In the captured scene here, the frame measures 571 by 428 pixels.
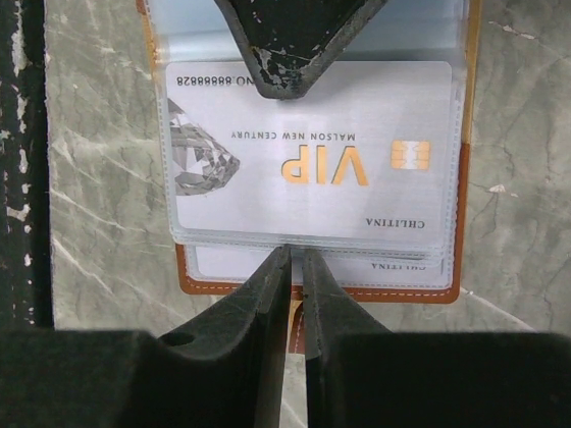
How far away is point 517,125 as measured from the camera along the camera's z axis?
0.438 ft

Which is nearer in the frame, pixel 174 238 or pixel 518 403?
pixel 518 403

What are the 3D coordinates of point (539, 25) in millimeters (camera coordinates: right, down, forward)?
(75, -55, 123)

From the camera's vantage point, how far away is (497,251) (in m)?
0.148

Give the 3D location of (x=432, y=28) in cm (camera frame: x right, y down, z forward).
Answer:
(4.1, -5.2, 11.9)

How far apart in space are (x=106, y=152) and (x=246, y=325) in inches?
4.41

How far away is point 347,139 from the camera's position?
12.9cm

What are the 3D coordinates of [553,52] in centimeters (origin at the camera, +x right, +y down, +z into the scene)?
(7.9, -4.8, 12.5)

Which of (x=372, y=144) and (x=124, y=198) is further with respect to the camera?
(x=124, y=198)

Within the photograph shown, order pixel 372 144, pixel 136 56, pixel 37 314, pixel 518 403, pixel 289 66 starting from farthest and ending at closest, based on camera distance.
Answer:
pixel 37 314
pixel 136 56
pixel 372 144
pixel 289 66
pixel 518 403

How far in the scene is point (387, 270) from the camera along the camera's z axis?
0.146m

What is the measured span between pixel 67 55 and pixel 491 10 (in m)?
0.141

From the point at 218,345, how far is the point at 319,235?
77 millimetres

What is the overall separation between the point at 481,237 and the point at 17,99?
174 mm

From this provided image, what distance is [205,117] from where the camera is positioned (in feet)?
0.449

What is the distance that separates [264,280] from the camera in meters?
0.110

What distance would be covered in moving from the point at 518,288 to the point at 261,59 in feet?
0.383

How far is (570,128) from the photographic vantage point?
0.428 feet

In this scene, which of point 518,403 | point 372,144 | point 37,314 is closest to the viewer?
point 518,403

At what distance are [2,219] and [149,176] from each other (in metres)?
0.070

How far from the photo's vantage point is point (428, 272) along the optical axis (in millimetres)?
146

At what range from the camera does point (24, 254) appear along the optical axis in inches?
7.49
